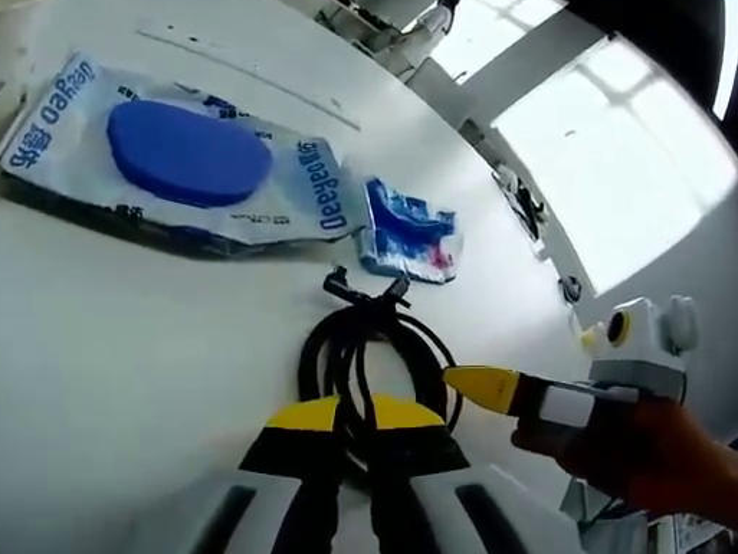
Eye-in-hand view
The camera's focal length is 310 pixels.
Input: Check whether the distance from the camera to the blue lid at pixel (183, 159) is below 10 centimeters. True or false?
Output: False.
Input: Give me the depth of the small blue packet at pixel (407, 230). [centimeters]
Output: 25.9 centimeters.
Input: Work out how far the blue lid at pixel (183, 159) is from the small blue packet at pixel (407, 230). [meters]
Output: 0.186 meters.
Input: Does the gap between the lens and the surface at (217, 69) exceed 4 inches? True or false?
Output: True.
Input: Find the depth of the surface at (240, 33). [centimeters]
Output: 27.0 centimeters.
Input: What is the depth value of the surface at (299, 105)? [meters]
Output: 0.269 meters.
